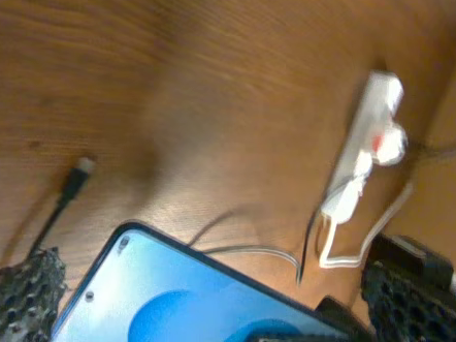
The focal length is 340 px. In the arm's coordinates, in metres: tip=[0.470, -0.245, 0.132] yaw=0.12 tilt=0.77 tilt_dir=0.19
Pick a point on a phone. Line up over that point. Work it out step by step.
Phone: pixel (159, 293)
Where the gripper would land: (46, 144)
Gap right in the picture ≈ 0.011 m
Gap up in the picture ≈ -0.052 m
Picture right, in the arm's axes = (cos(yaw), sin(yaw)) = (cos(0.12), sin(0.12)) = (0.993, 0.120)
Picture up, in the arm's axes = (-sin(yaw), cos(yaw)) = (-0.120, 0.993)
Move = gap right · picture right + gap up · picture up = 0.011 · (0.993, 0.120) + (-0.052) · (-0.120, 0.993) = (0.017, -0.050) m
Target = tip + move = (0.470, -0.245) + (0.017, -0.050) = (0.487, -0.295) m
Distance to move = √(0.017² + (-0.050)²) = 0.053 m
Lined up before moving (within 0.02 m)? 0.053 ≥ 0.02, so no
